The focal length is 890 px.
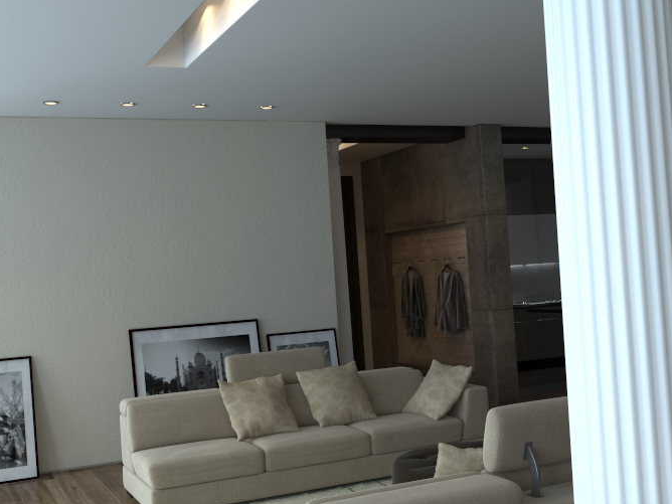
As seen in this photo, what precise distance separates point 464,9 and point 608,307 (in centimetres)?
436

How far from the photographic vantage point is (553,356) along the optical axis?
12.4 m

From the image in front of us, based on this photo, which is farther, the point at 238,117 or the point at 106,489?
the point at 238,117

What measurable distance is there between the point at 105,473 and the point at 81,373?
879 mm

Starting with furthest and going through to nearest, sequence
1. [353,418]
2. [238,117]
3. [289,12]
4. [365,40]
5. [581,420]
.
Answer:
1. [238,117]
2. [353,418]
3. [365,40]
4. [289,12]
5. [581,420]

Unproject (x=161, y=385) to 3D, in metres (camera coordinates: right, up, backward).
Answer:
(-1.52, -1.17, -7.82)

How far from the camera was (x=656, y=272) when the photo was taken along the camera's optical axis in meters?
1.09

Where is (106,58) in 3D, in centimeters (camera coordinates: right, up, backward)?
(-149, 126, -582)

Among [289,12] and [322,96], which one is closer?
[289,12]

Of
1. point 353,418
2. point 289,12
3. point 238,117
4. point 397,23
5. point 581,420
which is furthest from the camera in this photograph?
point 238,117

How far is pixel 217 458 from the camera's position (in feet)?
19.2

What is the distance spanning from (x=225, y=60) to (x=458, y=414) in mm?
3093

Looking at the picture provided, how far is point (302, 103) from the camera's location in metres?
7.70

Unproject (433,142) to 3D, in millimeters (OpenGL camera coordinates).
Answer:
(1077, 1216, -9867)

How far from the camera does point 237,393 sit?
6.43m

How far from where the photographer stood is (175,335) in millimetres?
7964

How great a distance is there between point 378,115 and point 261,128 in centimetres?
113

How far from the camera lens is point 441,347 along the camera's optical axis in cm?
1057

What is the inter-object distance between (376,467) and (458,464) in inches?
110

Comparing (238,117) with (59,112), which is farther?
(238,117)

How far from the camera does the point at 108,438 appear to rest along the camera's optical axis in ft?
25.3

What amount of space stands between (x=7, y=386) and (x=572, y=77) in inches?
277

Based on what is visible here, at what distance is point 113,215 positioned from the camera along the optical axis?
7826 mm
